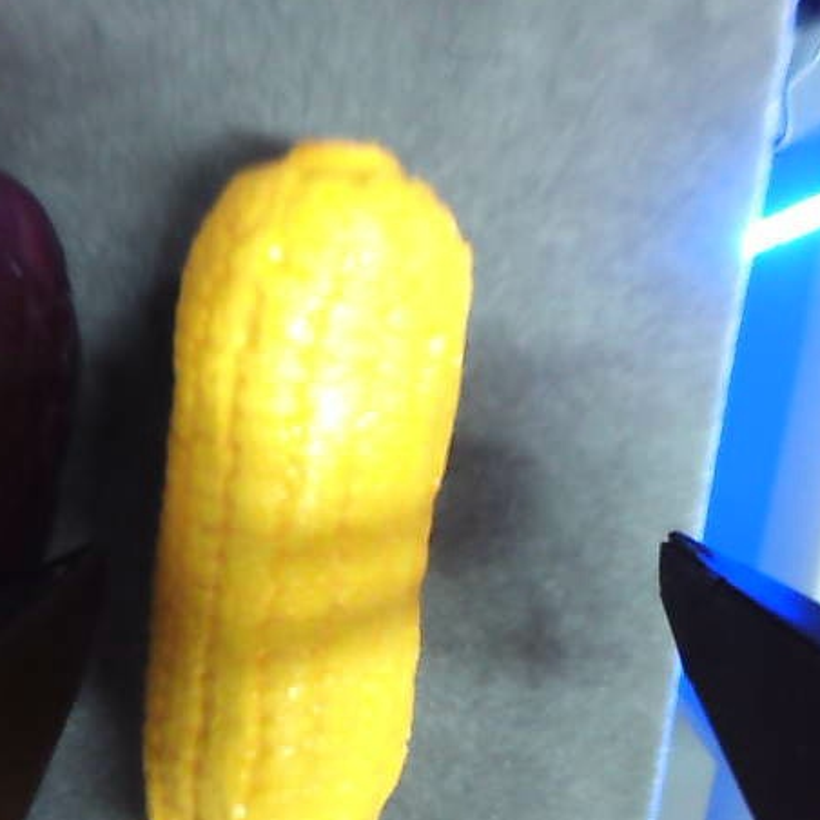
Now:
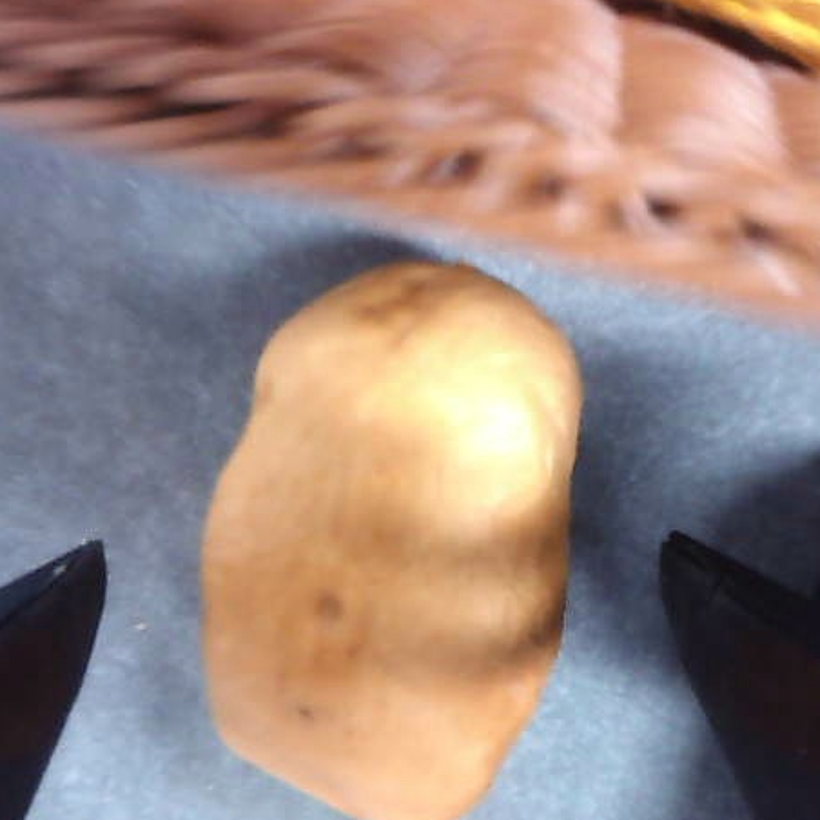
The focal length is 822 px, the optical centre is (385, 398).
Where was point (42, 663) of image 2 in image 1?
on the gripper
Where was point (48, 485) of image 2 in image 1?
out of view
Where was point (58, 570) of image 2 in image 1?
on the gripper
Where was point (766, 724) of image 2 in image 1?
on the gripper
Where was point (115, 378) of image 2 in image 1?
out of view
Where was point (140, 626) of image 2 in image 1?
out of view
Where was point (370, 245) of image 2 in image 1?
out of view
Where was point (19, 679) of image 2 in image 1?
on the gripper
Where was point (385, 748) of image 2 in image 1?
out of view
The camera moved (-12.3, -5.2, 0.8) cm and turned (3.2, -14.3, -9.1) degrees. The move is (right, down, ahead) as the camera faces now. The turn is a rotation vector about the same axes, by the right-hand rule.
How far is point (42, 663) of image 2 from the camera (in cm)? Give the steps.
Match in image 1: it moves with the camera, so can't triangulate
Estimated depth ≈ 10.8 cm
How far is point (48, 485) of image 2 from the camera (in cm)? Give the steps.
Match in image 1: out of view, so can't triangulate
Estimated depth ≈ 18.6 cm
